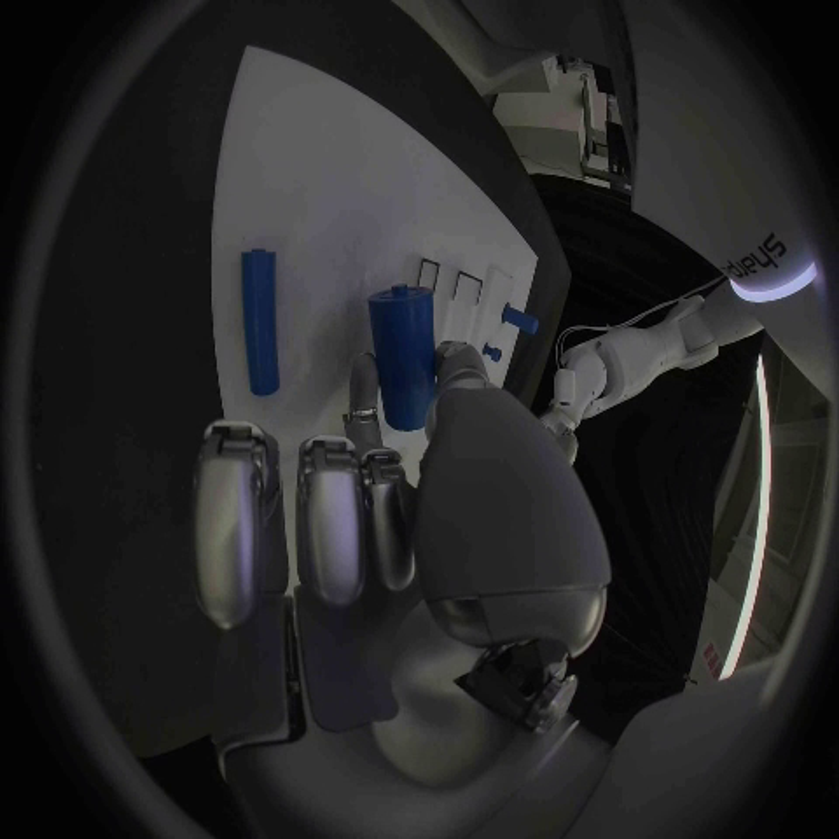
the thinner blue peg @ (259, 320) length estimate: 0.050 meters
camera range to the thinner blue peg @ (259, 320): 0.081 meters
